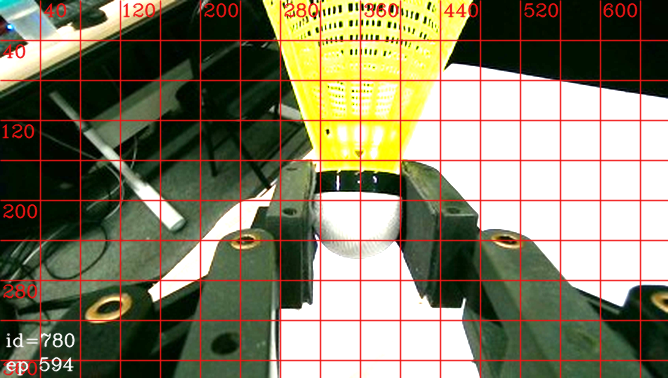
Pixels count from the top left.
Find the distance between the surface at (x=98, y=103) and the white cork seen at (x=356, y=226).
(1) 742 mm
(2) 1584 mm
(2) 1584 mm

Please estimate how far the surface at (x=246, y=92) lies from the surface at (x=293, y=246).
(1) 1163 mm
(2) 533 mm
(1) 1163 mm

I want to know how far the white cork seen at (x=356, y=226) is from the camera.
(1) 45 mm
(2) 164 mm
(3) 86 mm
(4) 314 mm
(3) 86 mm

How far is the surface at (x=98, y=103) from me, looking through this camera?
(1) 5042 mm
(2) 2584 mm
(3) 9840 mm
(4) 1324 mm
(4) 1324 mm

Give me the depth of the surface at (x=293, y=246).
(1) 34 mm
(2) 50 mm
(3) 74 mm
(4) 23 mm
(3) 74 mm

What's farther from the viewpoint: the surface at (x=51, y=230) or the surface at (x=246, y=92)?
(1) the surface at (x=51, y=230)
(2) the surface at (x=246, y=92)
(1) the surface at (x=51, y=230)

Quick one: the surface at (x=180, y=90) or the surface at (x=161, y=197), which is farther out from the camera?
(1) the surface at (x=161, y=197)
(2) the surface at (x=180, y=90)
(1) the surface at (x=161, y=197)

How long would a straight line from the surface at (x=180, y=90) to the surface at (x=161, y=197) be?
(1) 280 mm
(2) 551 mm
(2) 551 mm

